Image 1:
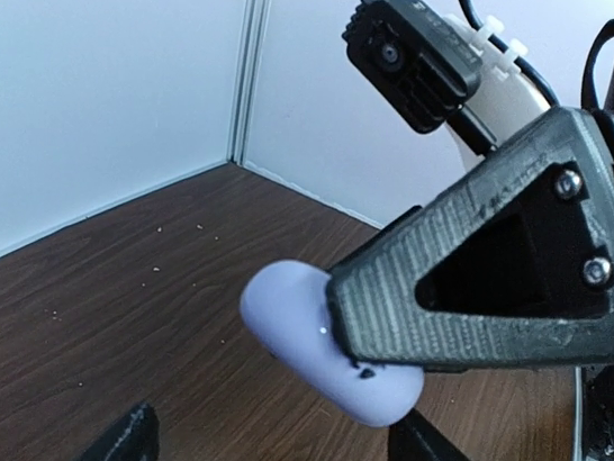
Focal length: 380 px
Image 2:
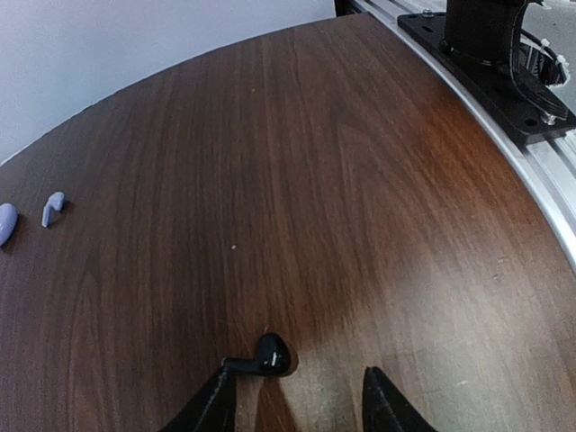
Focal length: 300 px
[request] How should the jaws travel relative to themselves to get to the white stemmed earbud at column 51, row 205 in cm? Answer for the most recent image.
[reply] left: 21.5 cm / up: 1.8 cm / forward: 12.9 cm
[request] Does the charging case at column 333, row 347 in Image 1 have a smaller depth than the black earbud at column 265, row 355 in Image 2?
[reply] yep
